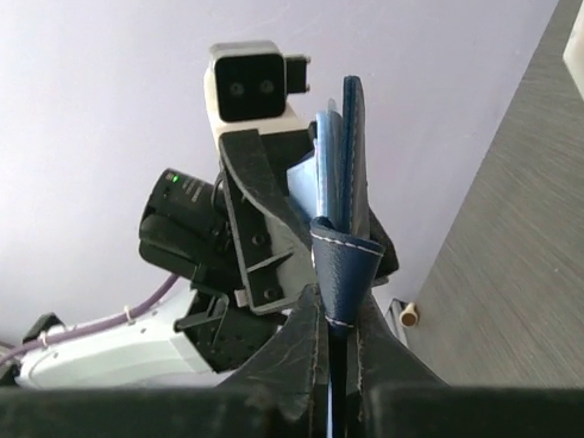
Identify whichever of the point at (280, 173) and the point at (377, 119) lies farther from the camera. I think the point at (377, 119).
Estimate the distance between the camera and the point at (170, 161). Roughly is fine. Around 730mm.
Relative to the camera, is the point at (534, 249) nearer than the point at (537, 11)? yes
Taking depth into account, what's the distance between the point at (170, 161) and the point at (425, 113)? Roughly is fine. approx 354mm
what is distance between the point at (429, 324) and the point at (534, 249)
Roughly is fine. Just about 214mm.
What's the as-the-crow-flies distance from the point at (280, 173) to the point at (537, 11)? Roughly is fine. Somewhere around 542mm.
